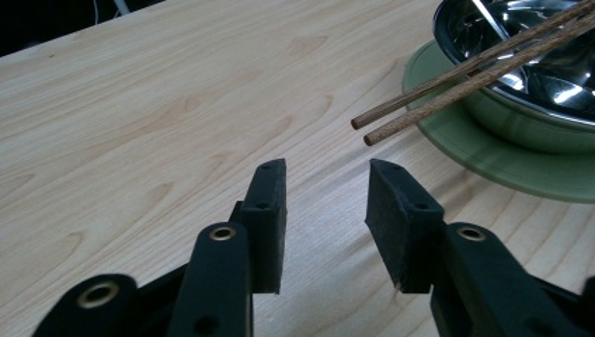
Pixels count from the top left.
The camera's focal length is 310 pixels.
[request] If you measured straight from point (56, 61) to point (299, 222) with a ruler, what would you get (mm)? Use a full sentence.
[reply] The straight-line distance between point (56, 61) and point (299, 222) is 269 mm.
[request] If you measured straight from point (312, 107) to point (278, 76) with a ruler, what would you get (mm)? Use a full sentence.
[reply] The straight-line distance between point (312, 107) and point (278, 76) is 44 mm.
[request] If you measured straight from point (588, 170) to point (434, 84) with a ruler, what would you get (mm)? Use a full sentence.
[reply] The straight-line distance between point (588, 170) and point (434, 84) is 91 mm.
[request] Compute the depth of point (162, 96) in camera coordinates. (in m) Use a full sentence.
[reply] The z-distance from the camera to point (162, 96) is 0.22 m.
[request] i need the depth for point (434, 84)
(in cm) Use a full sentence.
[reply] The range from the camera to point (434, 84) is 15 cm.
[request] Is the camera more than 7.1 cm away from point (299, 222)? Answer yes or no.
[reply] yes
